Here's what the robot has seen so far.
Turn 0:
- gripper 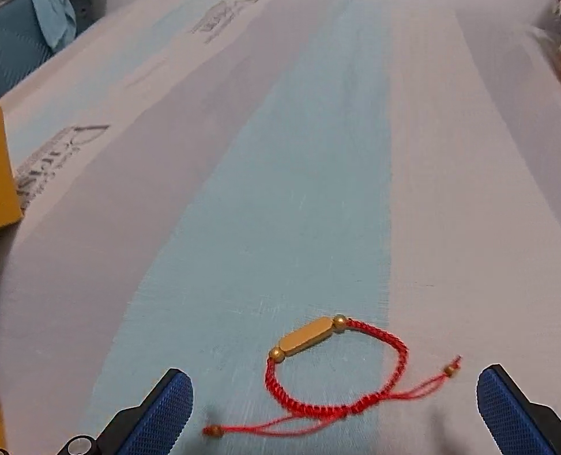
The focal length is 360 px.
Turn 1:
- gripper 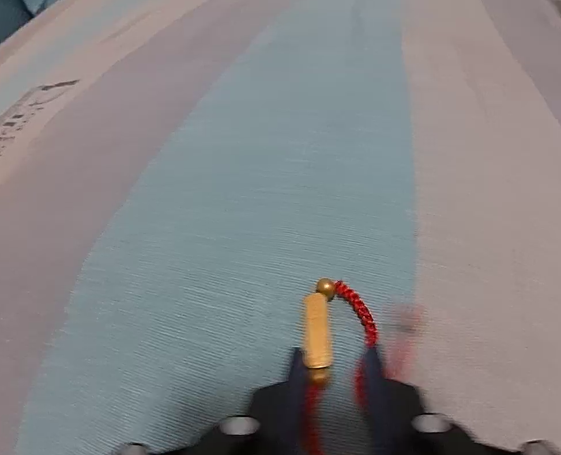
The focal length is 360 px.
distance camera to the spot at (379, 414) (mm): 77
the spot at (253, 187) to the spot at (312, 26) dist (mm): 264
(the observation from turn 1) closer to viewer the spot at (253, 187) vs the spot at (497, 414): spot at (497, 414)
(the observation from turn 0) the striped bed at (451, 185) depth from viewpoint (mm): 264
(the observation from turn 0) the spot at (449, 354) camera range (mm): 157
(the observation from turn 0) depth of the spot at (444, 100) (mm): 392
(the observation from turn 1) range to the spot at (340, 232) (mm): 152
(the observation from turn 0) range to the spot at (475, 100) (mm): 400
